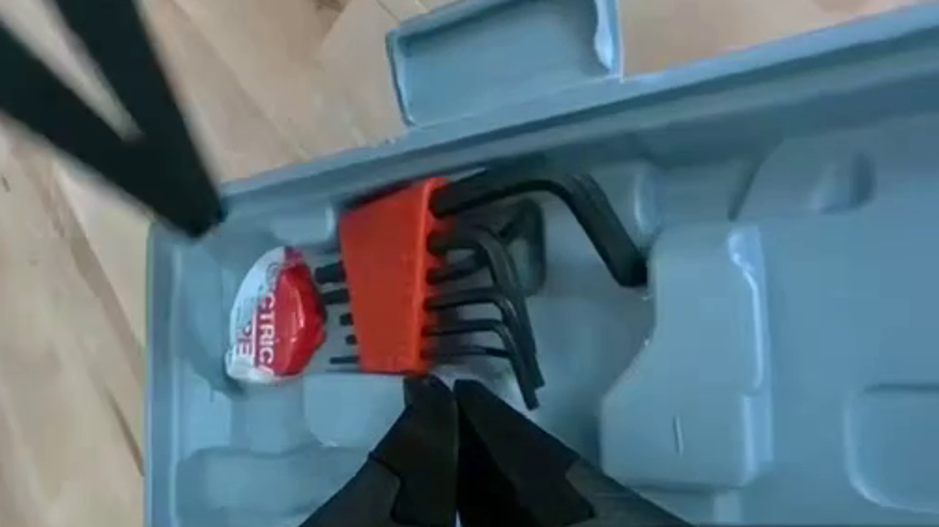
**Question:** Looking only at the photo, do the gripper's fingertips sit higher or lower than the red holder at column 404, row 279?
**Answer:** Lower.

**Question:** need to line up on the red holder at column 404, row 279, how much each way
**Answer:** Left 0.4 in; up 0.8 in.

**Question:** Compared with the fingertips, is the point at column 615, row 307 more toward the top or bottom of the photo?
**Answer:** Top.

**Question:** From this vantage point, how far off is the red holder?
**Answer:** Around 4.4 in.

